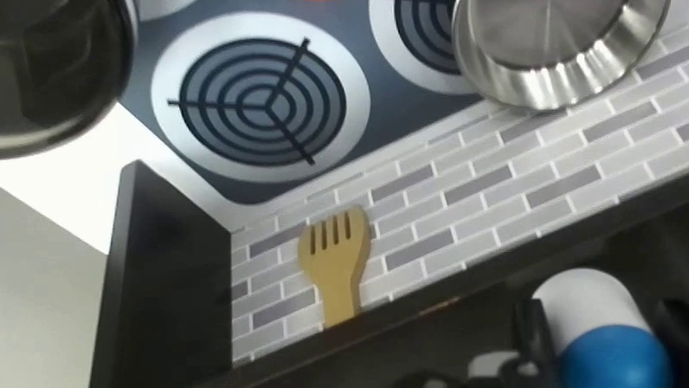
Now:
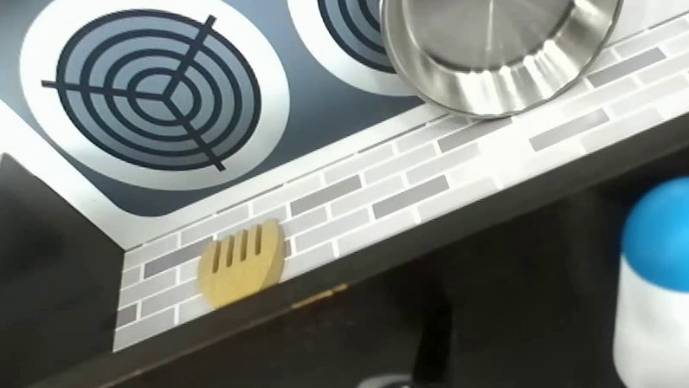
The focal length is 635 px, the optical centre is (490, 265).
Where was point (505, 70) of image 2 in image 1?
[560, 67]
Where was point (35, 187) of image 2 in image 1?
[161, 185]
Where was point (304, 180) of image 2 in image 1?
[381, 169]
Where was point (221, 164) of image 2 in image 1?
[311, 159]
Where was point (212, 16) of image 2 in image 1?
[307, 39]
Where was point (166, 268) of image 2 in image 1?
[268, 248]
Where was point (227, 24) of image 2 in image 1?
[319, 45]
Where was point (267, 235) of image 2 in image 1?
[355, 221]
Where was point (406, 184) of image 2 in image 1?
[473, 173]
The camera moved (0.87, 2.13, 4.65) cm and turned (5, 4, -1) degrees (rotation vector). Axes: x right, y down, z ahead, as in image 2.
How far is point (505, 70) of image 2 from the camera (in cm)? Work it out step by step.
In image 1: (560, 67)
Lens distortion: small
With the camera's turn undone = (560, 67) rotated by (-5, -4, 1) degrees = (517, 128)
Parallax in y = 128 - 70 = 58 px
Pixels from centre = 128 - 265 = -137 px
Depth = (focal length * move down - pixels from centre * move ahead) / parallax = (635 * 2.13 - (-137) * 4.65) / 58 = (1352.55 - (-637.05)) / 58 = 1989.6 / 58 = 34.3 cm
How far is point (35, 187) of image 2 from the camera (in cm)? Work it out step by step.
In image 1: (161, 185)
Lens distortion: small
With the camera's turn undone = (161, 185) rotated by (-5, -4, 1) degrees = (106, 232)
Parallax in x = 106 - 35 = 71 px
Pixels from centre = 106 - 490 = -384 px
Depth = (focal length * move right - pixels from centre * move ahead) / parallax = (635 * 0.87 - (-384) * 4.65) / 71 = (552.45 - (-1785.6)) / 71 = 2338.05 / 71 = 32.9 cm
